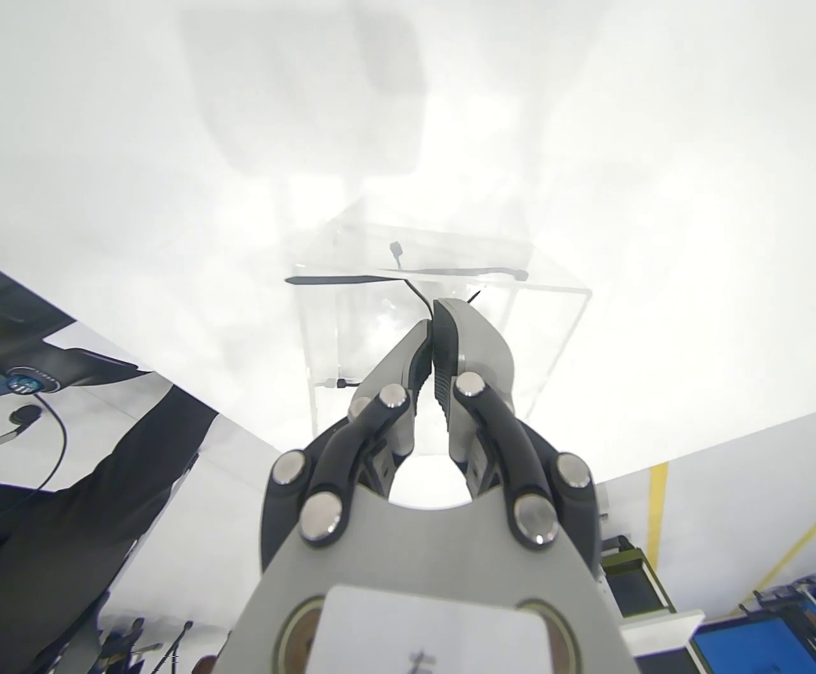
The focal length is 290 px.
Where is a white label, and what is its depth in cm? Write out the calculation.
Pixel: (366, 630)
Opposite edges: (317, 629), (546, 629)
Size in pixels = 546 - 317 = 229 px
Physical size: about 3.5 cm
Depth = focal length * physical size / size in pixels = 290 * 3.5 / 229 = 4.4 cm
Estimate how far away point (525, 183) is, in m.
0.112
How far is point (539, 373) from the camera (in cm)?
17.2
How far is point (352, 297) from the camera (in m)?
0.133
